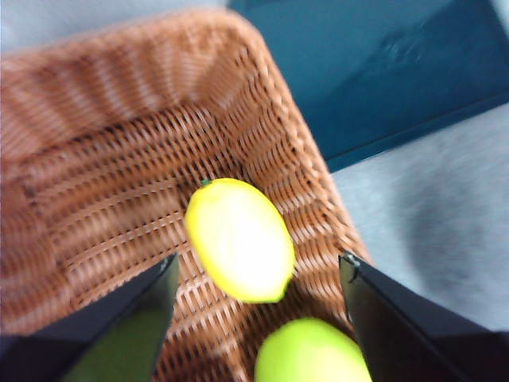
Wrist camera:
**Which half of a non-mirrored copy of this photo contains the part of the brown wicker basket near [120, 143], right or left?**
left

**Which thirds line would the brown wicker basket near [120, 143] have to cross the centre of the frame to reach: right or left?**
right

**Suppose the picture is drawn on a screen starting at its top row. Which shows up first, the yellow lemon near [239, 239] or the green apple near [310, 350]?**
the yellow lemon

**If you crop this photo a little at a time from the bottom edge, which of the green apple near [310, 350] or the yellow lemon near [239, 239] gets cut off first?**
the green apple

